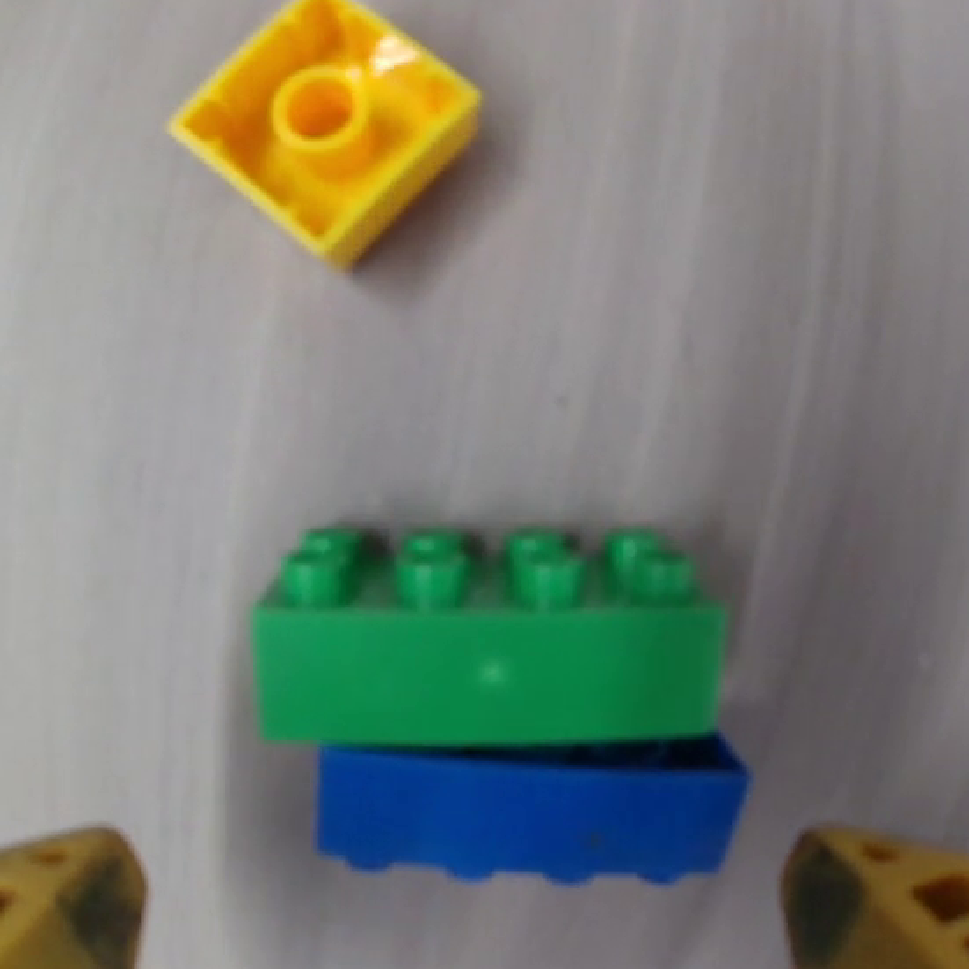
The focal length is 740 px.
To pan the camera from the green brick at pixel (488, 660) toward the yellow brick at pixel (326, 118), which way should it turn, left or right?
left
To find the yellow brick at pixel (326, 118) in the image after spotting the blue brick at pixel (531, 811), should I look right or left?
left
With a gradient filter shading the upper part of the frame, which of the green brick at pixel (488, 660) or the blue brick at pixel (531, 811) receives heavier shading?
the green brick
